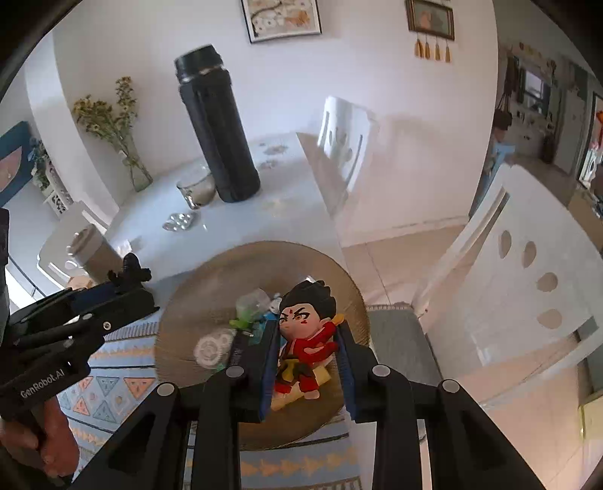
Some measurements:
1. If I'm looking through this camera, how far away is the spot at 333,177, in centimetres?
65.8 centimetres from the camera.
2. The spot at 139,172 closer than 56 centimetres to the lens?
nope
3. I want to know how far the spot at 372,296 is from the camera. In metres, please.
Its depth is about 1.156 metres.
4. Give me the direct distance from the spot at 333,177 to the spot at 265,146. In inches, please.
12.3 inches or so.
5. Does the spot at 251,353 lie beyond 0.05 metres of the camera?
yep
